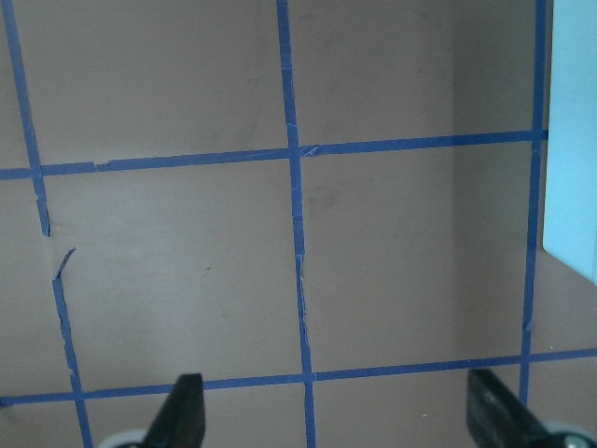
[request] How far does point (278, 118) lie from the point of view of this shot, in m? Roughly is fine. Leave out the unit.
[reply] 0.41
[request] Find the distance between point (584, 387) and the camera. Measure in m. Roughly is fine. Leave out the unit.
[reply] 0.48
[request] what is distance of point (339, 159) to the camera
Measure in m. Roughly is fine. Leave out the unit.
[reply] 0.42
